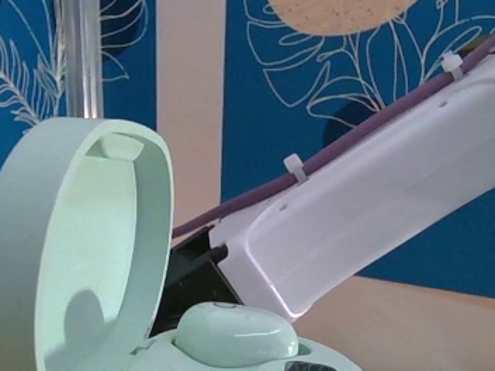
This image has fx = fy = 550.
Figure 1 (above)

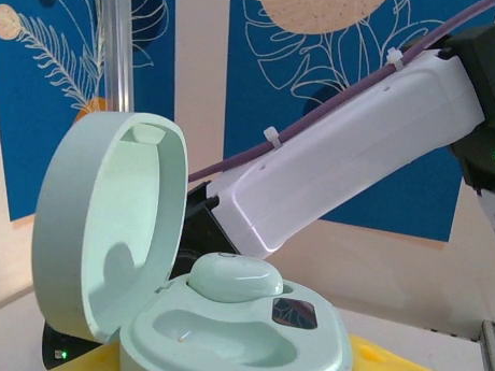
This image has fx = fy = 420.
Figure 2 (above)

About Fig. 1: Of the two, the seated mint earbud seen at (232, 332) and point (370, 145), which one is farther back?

point (370, 145)

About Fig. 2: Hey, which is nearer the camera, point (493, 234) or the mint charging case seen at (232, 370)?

the mint charging case seen at (232, 370)

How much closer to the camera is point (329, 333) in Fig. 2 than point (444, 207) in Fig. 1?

20.0 cm

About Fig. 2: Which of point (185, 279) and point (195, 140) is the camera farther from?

point (195, 140)

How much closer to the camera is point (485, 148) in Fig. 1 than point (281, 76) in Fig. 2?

48.5 cm

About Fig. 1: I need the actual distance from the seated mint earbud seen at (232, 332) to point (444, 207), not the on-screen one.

about 21.0 cm

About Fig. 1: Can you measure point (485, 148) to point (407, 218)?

about 5.0 cm

